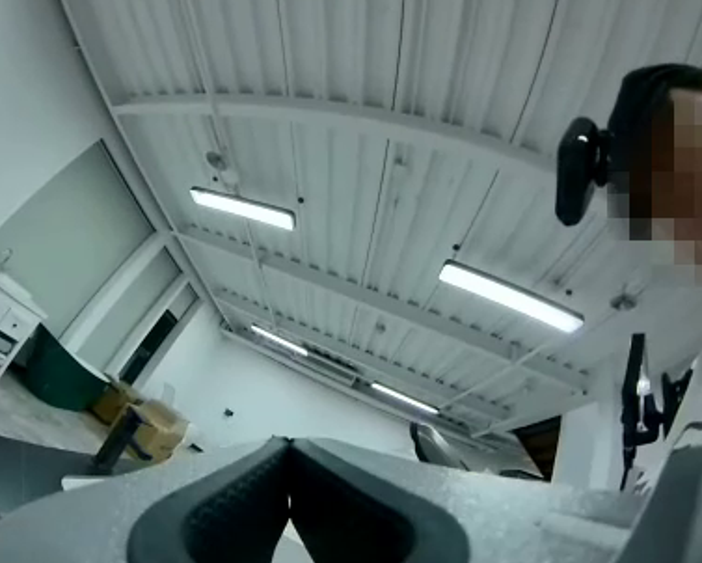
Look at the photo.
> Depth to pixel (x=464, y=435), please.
I'd estimate 5.16 meters.
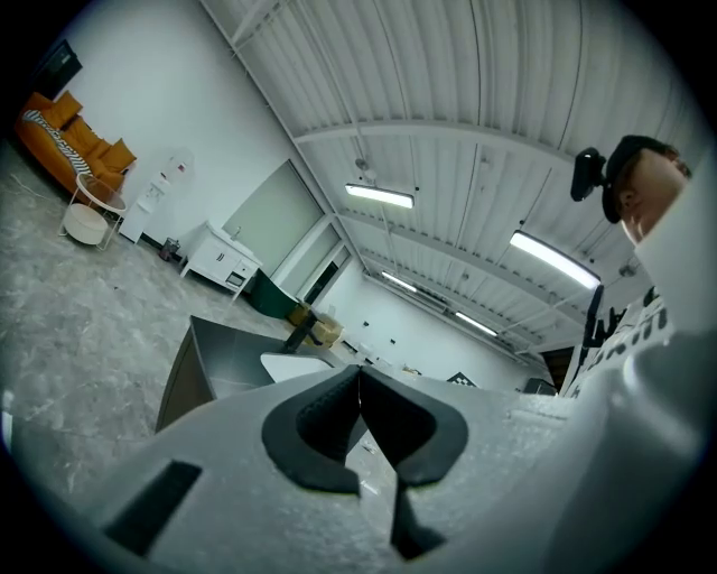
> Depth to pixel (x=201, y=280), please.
I'd estimate 2.12 meters.
